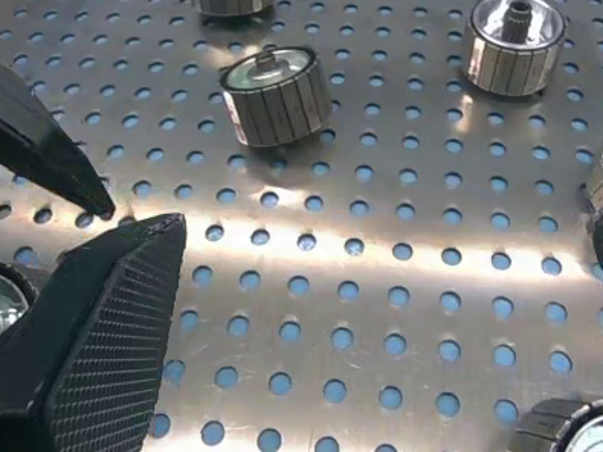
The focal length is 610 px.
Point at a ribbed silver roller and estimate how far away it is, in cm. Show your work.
Location: (277, 100)
Endpoints: (227, 109), (324, 83)
Apparent size = √((324 − 227)² + (109 − 83)²) = 100 px
Real size ≈ 3.7 cm
Depth = focal length × real size ÷ apparent size = 610 × 3.7 ÷ 100 = 22.6 cm
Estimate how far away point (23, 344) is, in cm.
6.3
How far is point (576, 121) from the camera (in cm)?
24.6
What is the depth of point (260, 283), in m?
0.20
